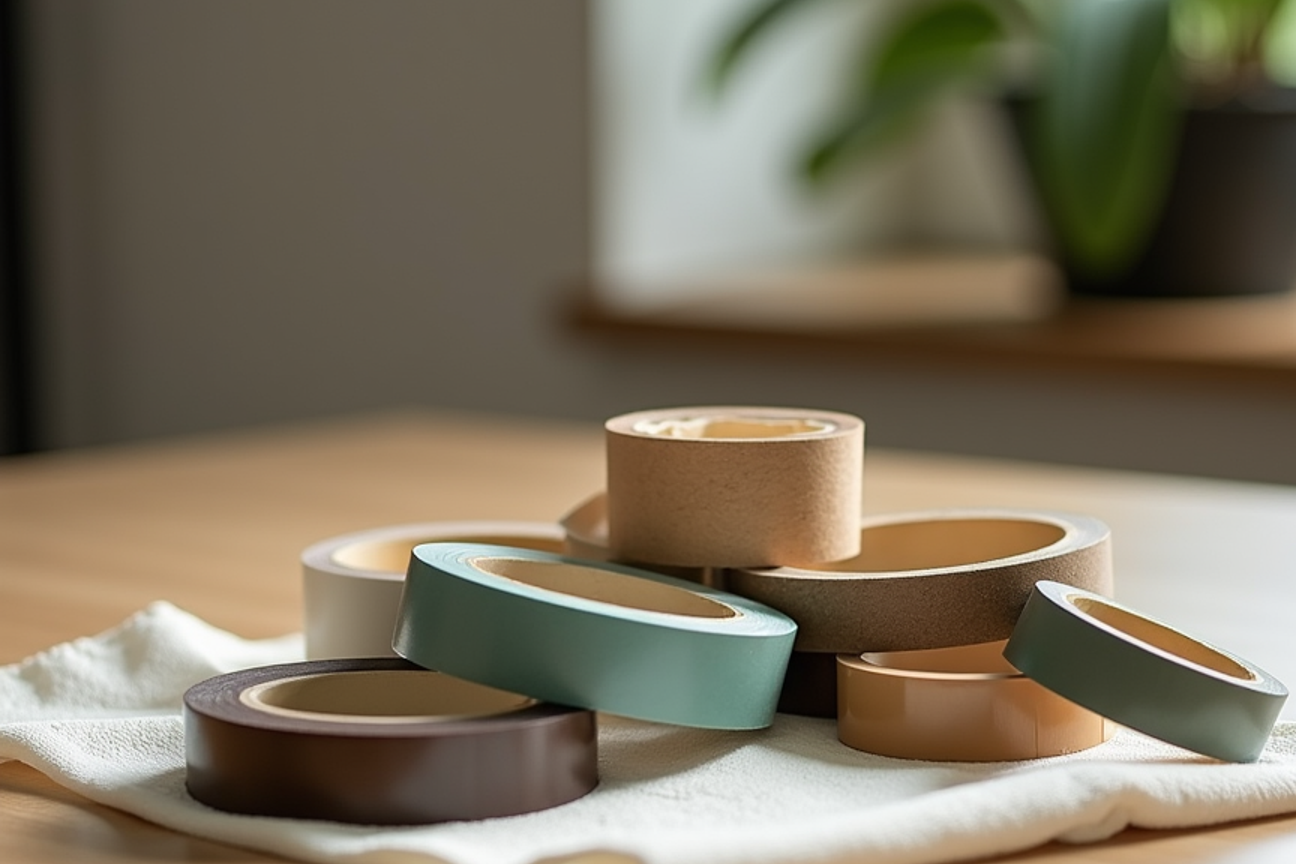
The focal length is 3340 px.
### The stack of tape rolls at (693, 645) and the sage green tape roll at (591, 635): distance?
approximately 29mm

### The cardboard tape core at (381, 698) vs the sage green tape roll at (591, 635): which is larger in real life?
the sage green tape roll

### How long is the stack of tape rolls at (693, 645) in actual size?
approximately 280mm

